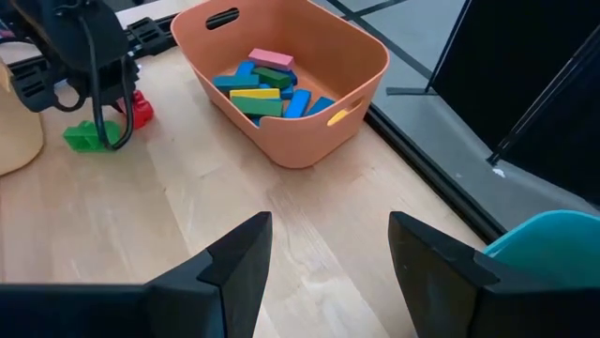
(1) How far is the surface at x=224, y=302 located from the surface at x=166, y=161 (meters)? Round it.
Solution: 0.41 m
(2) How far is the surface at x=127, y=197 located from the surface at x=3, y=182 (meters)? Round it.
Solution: 0.18 m
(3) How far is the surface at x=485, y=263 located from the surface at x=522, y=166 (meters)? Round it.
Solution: 1.58 m
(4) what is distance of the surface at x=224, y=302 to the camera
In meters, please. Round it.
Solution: 0.06 m
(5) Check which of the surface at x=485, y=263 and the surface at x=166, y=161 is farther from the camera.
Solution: the surface at x=166, y=161
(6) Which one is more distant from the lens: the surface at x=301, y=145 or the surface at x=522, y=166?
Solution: the surface at x=522, y=166
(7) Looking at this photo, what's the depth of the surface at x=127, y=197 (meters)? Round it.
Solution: 0.39 m
